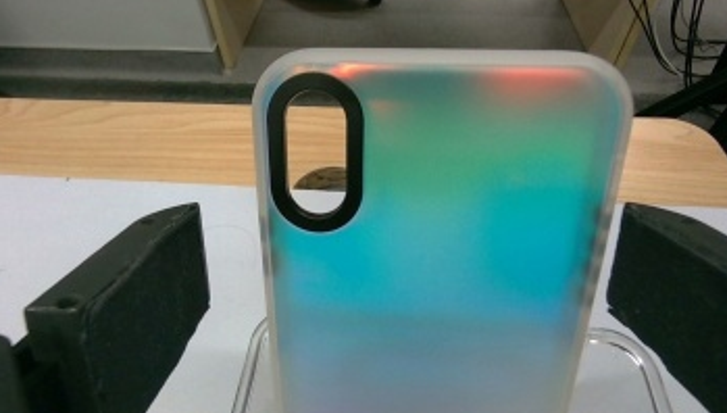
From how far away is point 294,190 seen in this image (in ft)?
0.82

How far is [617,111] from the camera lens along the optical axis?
0.278 feet

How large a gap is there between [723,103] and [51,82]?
5.917ft

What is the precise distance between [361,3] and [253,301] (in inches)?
65.36

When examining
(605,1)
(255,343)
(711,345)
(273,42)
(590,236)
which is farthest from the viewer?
(273,42)

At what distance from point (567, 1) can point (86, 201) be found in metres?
1.75

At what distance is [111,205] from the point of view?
0.24 metres

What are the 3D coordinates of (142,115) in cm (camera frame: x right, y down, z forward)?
(-16.0, -6.6, 32.5)

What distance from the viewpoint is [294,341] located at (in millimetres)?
105

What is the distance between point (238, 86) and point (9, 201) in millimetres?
1178

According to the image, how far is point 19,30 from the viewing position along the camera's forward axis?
1.31 meters

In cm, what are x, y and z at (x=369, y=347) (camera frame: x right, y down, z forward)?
(0.1, 3.1, 9.9)

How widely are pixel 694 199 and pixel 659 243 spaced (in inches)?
9.25

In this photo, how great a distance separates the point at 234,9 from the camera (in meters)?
1.40

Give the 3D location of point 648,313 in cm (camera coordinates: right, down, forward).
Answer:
(5.4, 2.0, 8.5)

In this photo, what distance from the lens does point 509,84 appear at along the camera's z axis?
0.09 meters

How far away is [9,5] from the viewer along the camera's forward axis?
1.25 m

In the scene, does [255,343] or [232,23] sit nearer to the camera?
[255,343]

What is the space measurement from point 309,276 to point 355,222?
0.058 ft

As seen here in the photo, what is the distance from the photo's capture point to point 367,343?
101 mm

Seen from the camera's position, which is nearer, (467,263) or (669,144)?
(467,263)

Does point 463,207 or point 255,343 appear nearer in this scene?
point 463,207

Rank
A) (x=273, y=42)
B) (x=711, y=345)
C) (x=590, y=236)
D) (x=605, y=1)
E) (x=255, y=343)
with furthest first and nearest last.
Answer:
(x=273, y=42) → (x=605, y=1) → (x=255, y=343) → (x=590, y=236) → (x=711, y=345)
